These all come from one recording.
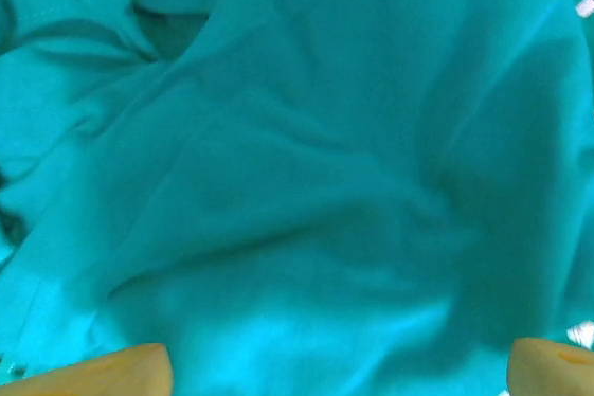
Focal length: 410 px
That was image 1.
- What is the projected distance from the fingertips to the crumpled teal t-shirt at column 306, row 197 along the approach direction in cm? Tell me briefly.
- 6 cm ahead.
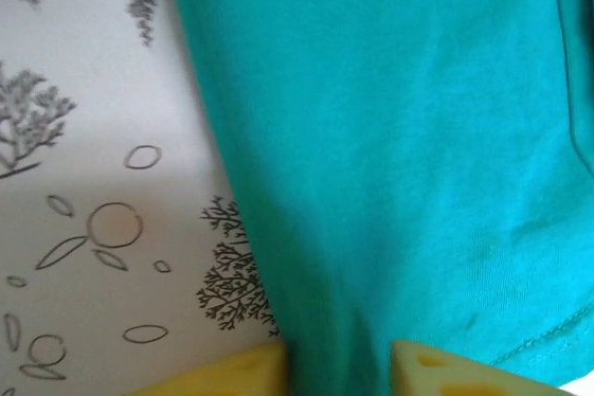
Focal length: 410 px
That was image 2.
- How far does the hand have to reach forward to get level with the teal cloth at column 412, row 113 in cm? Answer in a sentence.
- I'd say 3 cm.
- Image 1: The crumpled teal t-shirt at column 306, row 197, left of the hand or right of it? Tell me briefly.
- Looks like left.
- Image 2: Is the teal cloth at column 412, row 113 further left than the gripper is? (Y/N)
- N
